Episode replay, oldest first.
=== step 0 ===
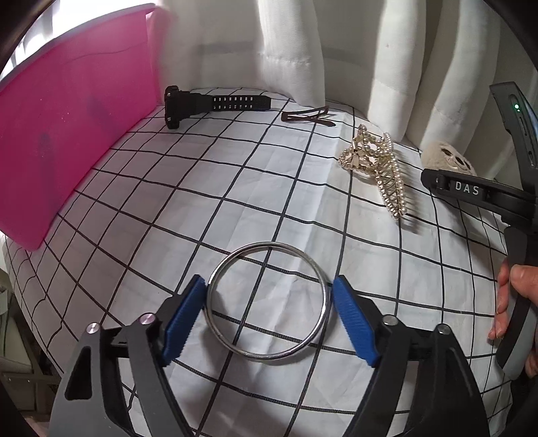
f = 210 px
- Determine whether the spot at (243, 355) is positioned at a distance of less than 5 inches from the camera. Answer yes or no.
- Yes.
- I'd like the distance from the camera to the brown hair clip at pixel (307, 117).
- About 8.6 inches.
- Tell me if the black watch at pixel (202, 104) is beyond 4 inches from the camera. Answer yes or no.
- Yes.
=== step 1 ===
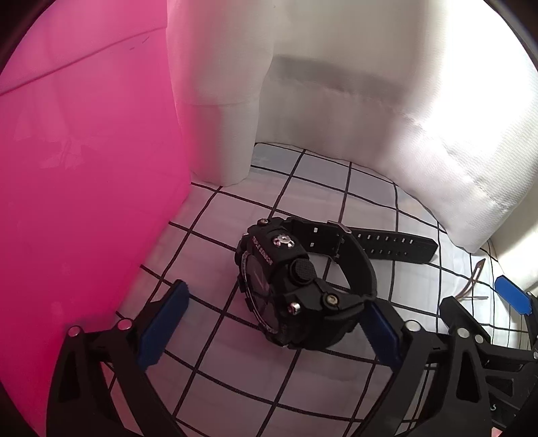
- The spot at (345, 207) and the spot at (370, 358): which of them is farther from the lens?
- The spot at (345, 207).
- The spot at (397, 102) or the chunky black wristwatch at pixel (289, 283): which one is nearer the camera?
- The chunky black wristwatch at pixel (289, 283).
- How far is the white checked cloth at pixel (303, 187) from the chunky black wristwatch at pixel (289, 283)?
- About 4.1 inches.
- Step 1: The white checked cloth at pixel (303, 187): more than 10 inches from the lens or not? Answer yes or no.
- No.
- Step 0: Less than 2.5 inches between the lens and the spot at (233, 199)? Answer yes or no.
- No.
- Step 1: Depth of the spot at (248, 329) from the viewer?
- About 3.9 inches.
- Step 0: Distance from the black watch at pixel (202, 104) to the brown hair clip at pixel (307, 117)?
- About 4.9 inches.
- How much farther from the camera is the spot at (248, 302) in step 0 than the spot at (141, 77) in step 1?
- 2.0 inches.
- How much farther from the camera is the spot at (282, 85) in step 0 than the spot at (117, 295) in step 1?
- 5.5 inches.
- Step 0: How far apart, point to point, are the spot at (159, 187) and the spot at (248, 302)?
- About 5.0 inches.
